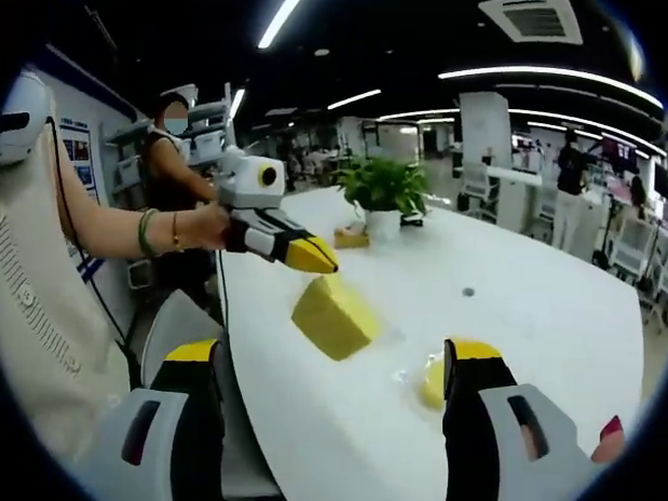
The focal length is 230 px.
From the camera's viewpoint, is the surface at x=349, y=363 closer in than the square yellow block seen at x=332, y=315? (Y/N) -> N
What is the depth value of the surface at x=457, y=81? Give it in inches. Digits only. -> 145.5
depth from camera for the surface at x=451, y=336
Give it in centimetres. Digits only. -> 43.0
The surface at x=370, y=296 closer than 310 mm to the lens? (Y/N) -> N
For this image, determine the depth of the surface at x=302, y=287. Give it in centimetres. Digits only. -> 67.5
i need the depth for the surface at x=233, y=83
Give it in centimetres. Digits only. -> 312.1
